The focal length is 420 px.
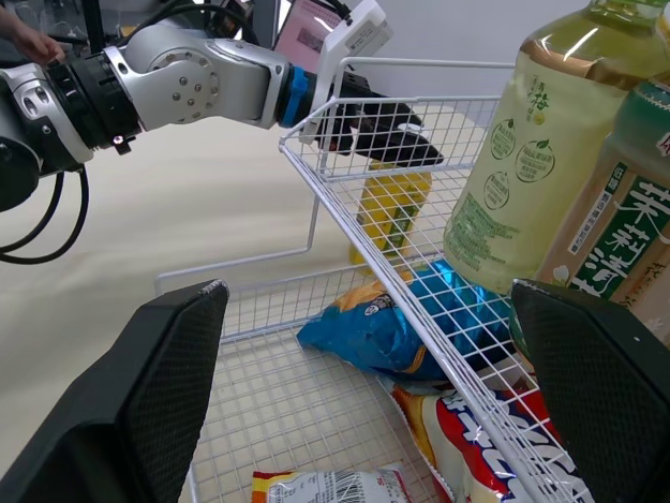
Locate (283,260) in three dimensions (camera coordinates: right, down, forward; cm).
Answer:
(-5.1, 0.8, 42.0)

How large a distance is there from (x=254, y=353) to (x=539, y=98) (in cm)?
26.1

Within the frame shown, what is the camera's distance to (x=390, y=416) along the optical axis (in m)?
0.306

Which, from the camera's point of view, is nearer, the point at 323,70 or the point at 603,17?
the point at 603,17

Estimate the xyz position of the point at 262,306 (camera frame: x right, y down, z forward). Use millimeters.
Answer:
(-64, 48, 367)

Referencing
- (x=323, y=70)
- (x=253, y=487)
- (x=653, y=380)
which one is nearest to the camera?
(x=653, y=380)

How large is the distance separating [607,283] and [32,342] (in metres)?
0.364

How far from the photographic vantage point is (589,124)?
162mm

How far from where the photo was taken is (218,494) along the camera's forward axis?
0.815 feet

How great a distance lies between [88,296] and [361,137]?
0.259m

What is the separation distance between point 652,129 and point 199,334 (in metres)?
0.145

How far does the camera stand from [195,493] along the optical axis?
0.249 metres

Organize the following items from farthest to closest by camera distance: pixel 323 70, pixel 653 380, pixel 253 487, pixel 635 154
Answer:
pixel 323 70
pixel 253 487
pixel 635 154
pixel 653 380

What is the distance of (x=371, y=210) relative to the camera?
14.17 inches

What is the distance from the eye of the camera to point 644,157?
0.132m

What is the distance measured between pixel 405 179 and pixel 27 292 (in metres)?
0.325

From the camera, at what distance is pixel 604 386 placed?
6.9 cm

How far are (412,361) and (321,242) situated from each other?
0.218 metres

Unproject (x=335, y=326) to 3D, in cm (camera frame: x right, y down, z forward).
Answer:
(0.0, 5.2, 29.1)

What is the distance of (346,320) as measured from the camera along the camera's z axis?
0.277 m

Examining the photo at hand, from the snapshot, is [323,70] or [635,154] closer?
[635,154]

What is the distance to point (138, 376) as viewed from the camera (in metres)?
0.060

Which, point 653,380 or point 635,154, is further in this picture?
point 635,154
